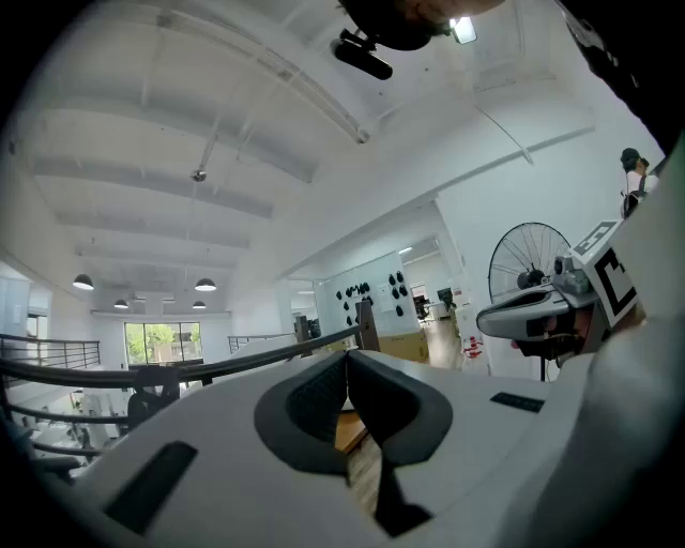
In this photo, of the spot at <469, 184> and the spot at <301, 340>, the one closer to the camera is the spot at <469, 184>.
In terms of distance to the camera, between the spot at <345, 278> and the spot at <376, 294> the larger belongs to the spot at <345, 278>.
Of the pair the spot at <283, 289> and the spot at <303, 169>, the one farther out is the spot at <283, 289>.
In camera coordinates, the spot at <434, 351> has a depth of 2.9 m.
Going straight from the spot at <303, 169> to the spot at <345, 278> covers 2.9 m.
